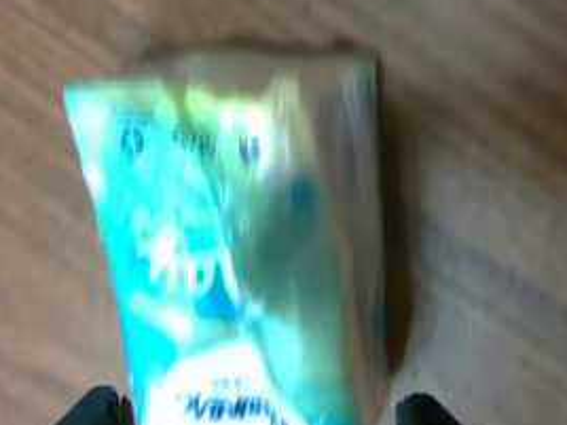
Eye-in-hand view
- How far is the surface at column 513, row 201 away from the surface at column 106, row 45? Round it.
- 0.08 metres
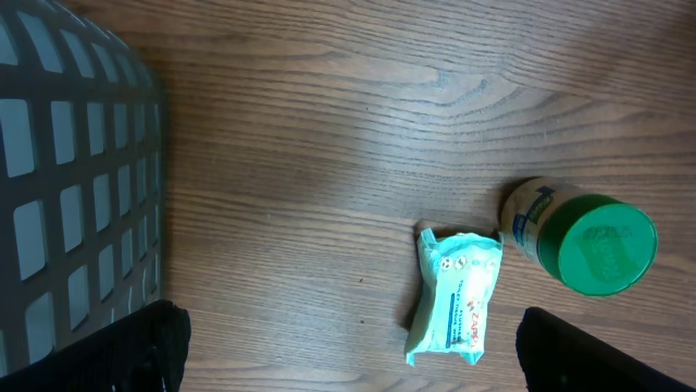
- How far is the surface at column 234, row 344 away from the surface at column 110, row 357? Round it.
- 0.28 metres
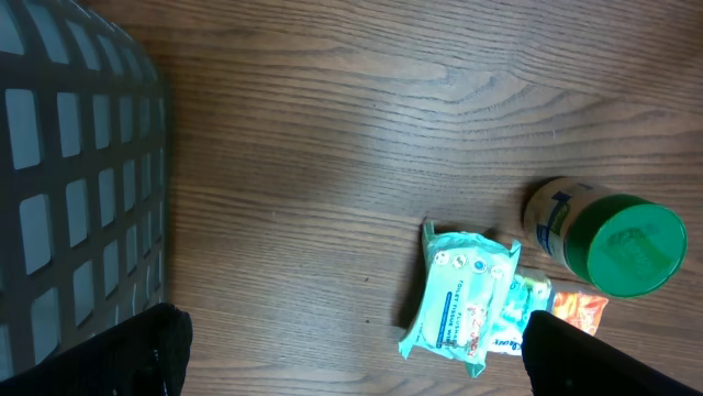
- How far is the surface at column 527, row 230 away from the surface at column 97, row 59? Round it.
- 0.31 metres
